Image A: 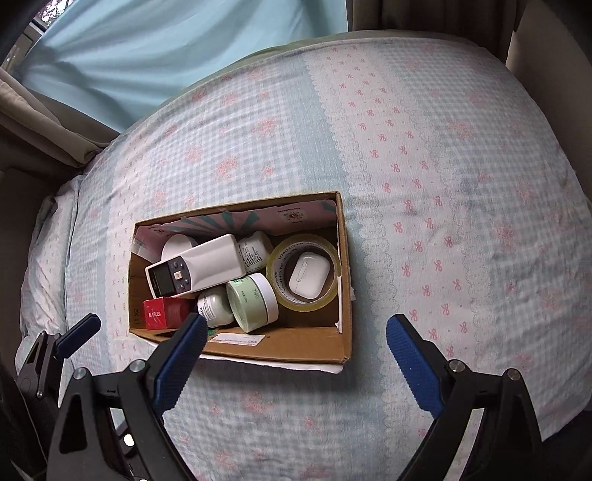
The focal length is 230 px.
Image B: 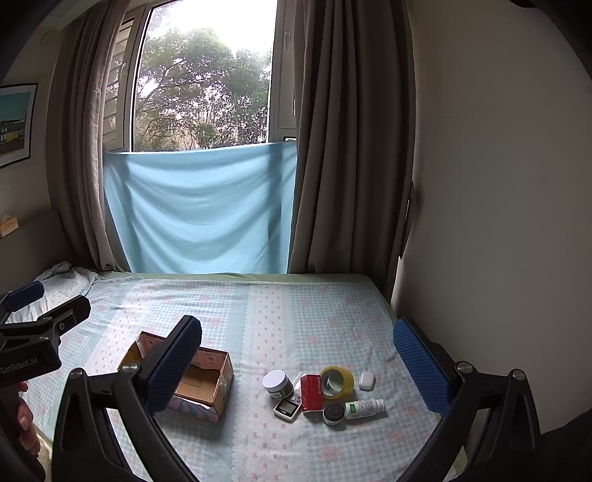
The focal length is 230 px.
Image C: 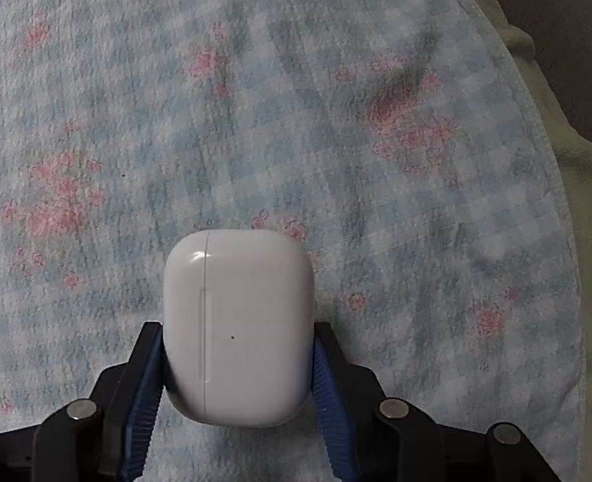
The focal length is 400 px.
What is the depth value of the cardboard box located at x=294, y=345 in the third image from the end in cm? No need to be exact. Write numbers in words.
Twenty-three centimetres
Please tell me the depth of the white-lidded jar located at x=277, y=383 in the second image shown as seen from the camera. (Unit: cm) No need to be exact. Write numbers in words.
Fifty-two centimetres
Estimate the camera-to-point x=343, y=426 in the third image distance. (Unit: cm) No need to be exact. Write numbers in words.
Eight centimetres
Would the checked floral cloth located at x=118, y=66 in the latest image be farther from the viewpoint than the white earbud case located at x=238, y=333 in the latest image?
Yes
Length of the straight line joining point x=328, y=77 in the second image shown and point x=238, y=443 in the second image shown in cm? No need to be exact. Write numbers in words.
One hundred thirty centimetres
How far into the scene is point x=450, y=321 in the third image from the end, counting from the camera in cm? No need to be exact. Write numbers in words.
Twenty-five centimetres
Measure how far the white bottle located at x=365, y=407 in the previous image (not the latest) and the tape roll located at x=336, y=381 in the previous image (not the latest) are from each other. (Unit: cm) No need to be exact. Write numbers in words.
Eleven centimetres
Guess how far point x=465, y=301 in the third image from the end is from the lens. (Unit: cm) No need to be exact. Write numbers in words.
Twenty-five centimetres
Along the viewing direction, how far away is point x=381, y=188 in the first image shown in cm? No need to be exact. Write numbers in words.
Thirty-two centimetres
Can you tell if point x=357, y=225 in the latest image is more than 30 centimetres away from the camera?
No
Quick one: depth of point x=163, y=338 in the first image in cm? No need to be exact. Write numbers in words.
Twenty-five centimetres
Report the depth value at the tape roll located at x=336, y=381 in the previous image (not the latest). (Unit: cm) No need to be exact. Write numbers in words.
Fifty-five centimetres
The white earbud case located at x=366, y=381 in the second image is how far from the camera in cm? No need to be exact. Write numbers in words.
Fifty-seven centimetres
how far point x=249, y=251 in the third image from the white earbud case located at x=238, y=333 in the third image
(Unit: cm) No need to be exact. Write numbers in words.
Two centimetres
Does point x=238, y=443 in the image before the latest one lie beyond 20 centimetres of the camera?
Yes
